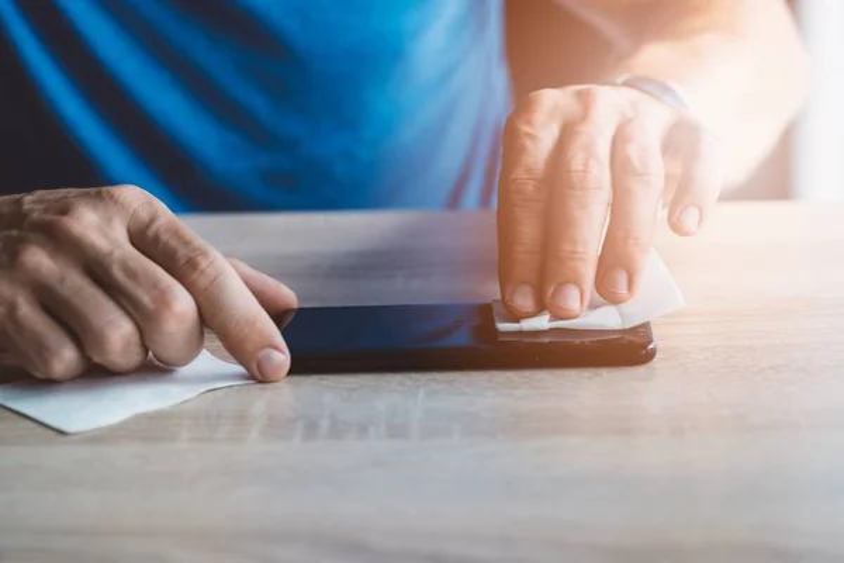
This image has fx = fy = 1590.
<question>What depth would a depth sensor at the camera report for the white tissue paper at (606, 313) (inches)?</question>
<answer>24.6 in</answer>
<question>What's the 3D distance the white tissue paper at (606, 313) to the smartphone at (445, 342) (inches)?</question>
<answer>2.6 in</answer>
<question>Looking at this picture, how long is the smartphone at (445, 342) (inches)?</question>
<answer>5.6 in</answer>
